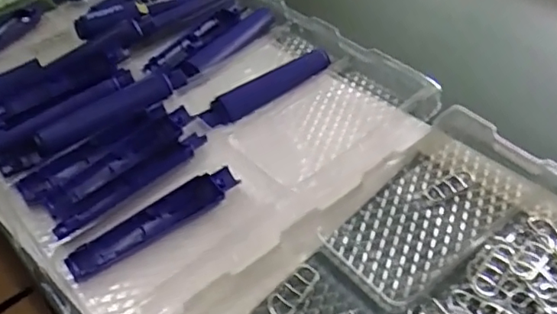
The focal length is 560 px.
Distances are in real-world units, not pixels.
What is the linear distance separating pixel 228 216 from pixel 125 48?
0.288 metres

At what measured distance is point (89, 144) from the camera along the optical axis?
0.596 metres

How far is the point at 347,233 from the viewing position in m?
0.505

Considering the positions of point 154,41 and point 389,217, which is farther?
point 154,41

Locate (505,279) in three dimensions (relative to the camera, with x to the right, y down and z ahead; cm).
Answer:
(18.4, 9.9, 44.9)

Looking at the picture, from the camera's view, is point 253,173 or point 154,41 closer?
point 253,173

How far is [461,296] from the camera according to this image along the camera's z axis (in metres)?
0.448

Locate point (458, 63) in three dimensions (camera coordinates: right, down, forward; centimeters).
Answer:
(32.9, -17.2, 102.3)

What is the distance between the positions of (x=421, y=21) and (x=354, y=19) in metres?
0.123

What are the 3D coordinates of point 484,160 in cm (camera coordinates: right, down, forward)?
(20.6, 0.4, 55.7)

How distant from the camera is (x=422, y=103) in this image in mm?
597

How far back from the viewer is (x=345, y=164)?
53.1 centimetres

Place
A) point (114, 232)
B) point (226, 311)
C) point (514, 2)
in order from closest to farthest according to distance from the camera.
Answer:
point (226, 311), point (114, 232), point (514, 2)

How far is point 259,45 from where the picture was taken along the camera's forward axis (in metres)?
0.717

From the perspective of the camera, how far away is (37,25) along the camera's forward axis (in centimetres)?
77.0

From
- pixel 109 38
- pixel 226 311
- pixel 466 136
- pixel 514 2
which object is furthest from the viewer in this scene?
pixel 514 2

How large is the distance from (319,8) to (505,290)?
0.698 metres

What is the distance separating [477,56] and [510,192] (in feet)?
1.788

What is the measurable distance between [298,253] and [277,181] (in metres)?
0.084

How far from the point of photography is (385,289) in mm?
461

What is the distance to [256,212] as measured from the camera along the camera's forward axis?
515mm

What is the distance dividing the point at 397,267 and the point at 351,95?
0.229 m
